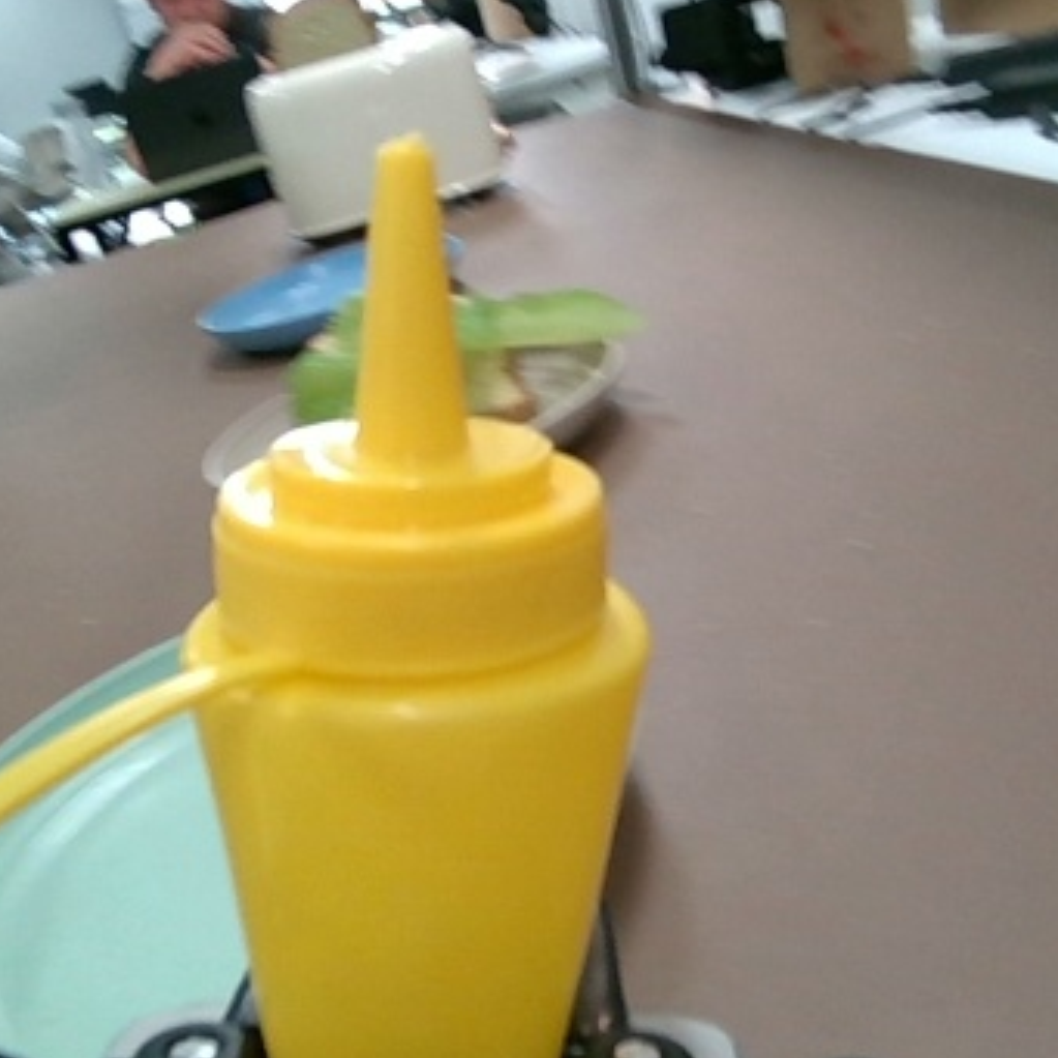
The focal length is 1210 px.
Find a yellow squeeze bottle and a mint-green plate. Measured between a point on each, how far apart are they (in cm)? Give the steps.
Yellow squeeze bottle: pixel (417, 786), depth ≈ 9.7 cm
Mint-green plate: pixel (85, 919), depth ≈ 30.5 cm
Difference across the image ≈ 13.1 cm
Depth difference = 30.5 − 9.7 = 20.8 cm
Straight-line distance = √(difference across the image² + depth difference²) = √(13.1² + 20.8²) = 24.6 cm
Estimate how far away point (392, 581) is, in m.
0.093
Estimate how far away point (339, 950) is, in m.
0.105
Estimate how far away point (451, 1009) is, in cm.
10.8
